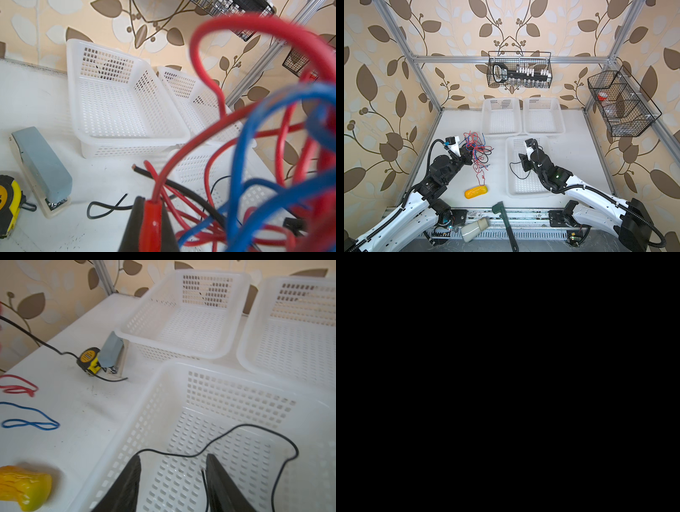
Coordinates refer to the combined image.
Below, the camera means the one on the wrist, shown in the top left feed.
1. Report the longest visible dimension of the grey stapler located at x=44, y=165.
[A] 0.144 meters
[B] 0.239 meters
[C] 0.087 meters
[A]
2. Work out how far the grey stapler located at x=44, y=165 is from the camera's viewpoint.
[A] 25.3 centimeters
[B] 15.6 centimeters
[A]
